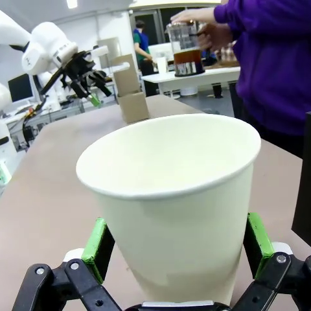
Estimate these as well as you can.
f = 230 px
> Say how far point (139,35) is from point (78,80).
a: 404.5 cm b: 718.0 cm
a
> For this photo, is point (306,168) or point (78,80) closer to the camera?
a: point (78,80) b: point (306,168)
b
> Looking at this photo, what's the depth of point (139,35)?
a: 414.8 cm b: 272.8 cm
a
